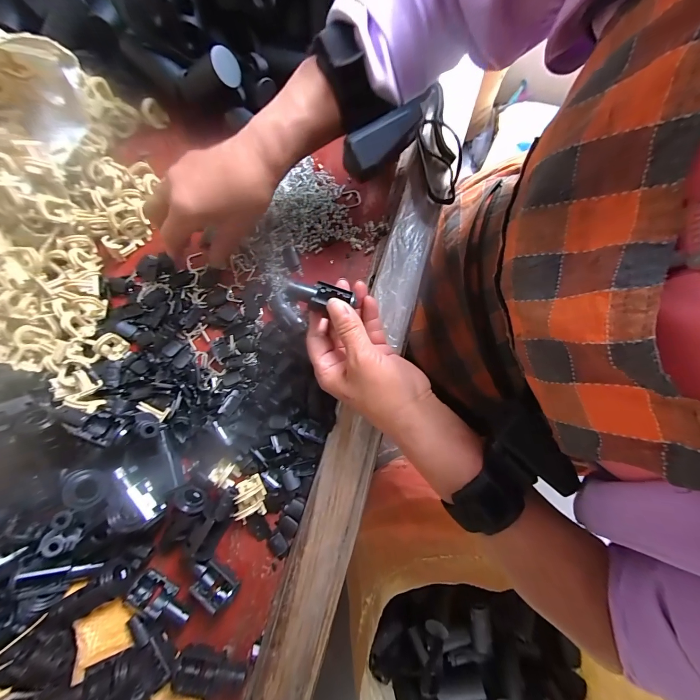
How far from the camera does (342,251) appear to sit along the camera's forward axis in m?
0.311

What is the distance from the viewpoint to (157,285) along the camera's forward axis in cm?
30.9

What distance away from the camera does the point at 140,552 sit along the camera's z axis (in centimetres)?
25.6

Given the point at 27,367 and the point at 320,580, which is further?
the point at 27,367

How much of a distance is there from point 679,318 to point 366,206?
264 millimetres

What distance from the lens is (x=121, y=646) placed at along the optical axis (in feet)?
0.798

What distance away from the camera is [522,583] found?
8.33 inches

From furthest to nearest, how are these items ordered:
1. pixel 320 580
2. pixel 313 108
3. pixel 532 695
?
pixel 532 695, pixel 320 580, pixel 313 108

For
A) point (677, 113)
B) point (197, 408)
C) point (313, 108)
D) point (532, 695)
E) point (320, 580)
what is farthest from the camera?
point (532, 695)

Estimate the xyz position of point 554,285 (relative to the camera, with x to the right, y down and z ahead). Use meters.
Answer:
(0.107, -0.034, 0.162)

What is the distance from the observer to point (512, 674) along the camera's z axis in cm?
42.6

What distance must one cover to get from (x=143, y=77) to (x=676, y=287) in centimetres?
47.1

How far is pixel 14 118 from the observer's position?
28.1cm

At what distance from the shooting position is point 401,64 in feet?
0.715

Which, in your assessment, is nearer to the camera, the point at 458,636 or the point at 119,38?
the point at 119,38

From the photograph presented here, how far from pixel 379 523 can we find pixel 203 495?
29.8cm

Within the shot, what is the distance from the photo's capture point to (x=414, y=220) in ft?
0.963

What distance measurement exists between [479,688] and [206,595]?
42.3 cm

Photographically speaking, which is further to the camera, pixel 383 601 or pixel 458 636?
pixel 458 636

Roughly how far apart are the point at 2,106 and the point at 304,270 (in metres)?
0.300

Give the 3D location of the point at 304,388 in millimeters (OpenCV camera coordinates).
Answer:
(-40, 34, 277)

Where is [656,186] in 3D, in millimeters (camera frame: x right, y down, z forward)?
(130, -69, 132)

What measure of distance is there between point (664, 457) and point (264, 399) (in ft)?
0.825
